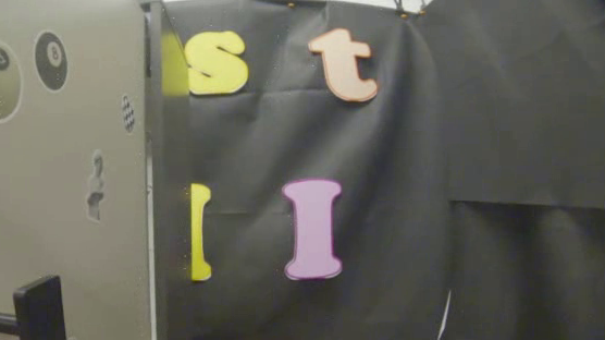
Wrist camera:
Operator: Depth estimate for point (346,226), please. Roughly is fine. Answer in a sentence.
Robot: Relative to the camera, point (346,226) sits at a depth of 1.01 m.
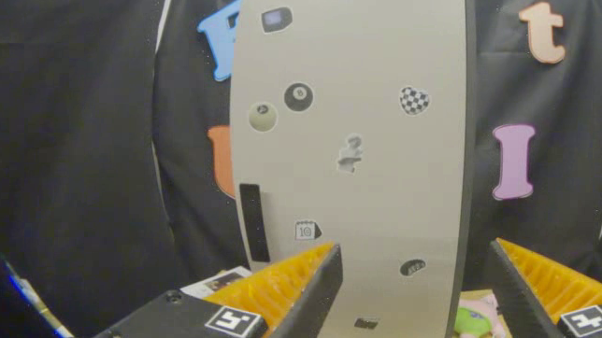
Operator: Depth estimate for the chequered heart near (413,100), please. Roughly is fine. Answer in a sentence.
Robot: Relative to the camera, the chequered heart near (413,100) sits at a depth of 0.41 m.
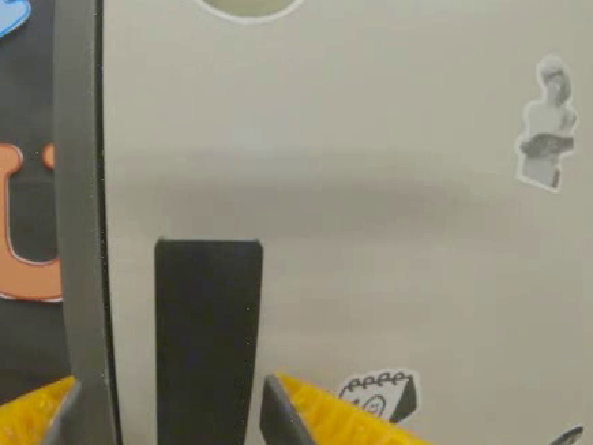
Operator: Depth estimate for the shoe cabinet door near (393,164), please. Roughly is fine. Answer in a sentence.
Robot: Relative to the camera, the shoe cabinet door near (393,164) sits at a depth of 0.15 m.
